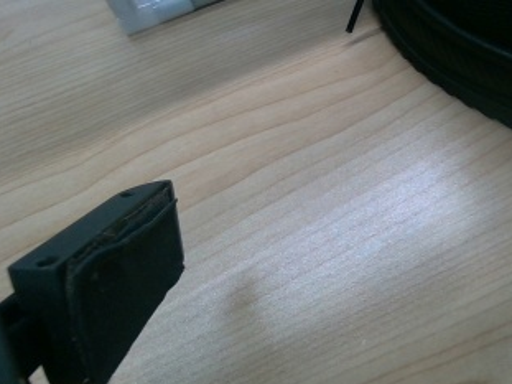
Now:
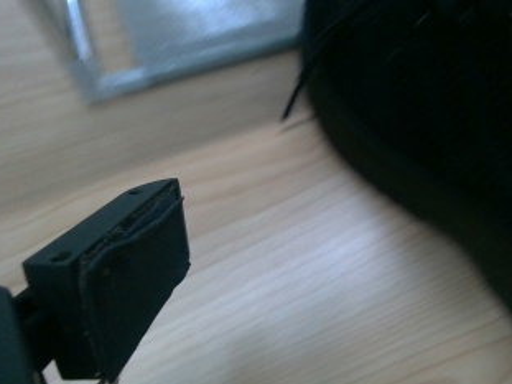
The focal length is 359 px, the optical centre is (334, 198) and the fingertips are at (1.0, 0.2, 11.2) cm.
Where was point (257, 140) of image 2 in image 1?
[321, 57]
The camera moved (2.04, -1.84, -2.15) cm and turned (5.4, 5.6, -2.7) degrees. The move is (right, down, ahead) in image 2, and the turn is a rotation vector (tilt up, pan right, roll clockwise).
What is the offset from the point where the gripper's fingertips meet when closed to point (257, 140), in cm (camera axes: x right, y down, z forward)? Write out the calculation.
Same point in image 1: (321, 57)
Lens distortion: small
Without the rotation = (321, 57) rotated by (-5.4, -5.6, 2.7) degrees = (292, 93)
Shift in y = 93 - 140 = -47 px
Pixels from centre = 93 - 198 = -105 px
Depth = (focal length * move down - pixels from centre * move ahead) / shift = (359 * (-1.84) - (-105) * (-2.15)) / (-47) = (-660.56 - 225.75) / (-47) = -886.31 / (-47) = 18.9 cm
Right of the camera = (x - centre x) * depth / focal length = (257 - 334) * 18.9 / 359 = -4.1 cm
Down from the camera = (y - centre y) * depth / focal length = (140 - 198) * 18.9 / 359 = -3.1 cm
From the fingertips = (right, down, depth) - fingertips = (-4.1, -3.1, 18.9) - (1.0, 0.2, 11.2) = (-5.1, -3.3, 7.7) cm
Between the fingers? no
